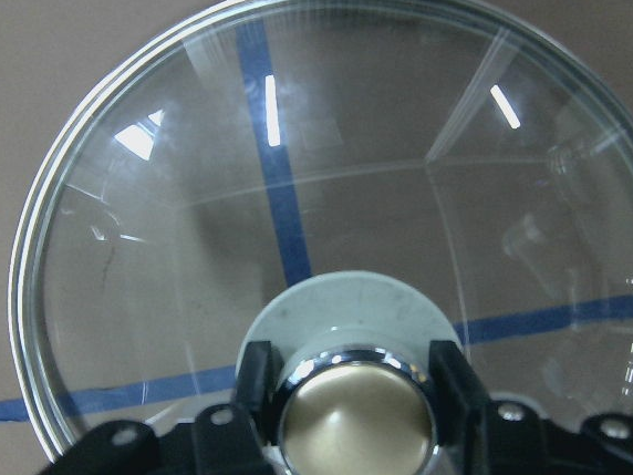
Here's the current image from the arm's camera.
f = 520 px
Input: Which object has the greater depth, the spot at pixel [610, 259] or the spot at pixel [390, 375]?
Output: the spot at pixel [610, 259]
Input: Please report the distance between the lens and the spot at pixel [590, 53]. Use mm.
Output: 175 mm
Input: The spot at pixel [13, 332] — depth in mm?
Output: 192 mm
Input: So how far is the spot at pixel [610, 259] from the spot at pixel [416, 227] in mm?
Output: 74 mm
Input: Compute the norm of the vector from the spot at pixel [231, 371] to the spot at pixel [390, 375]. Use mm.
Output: 89 mm
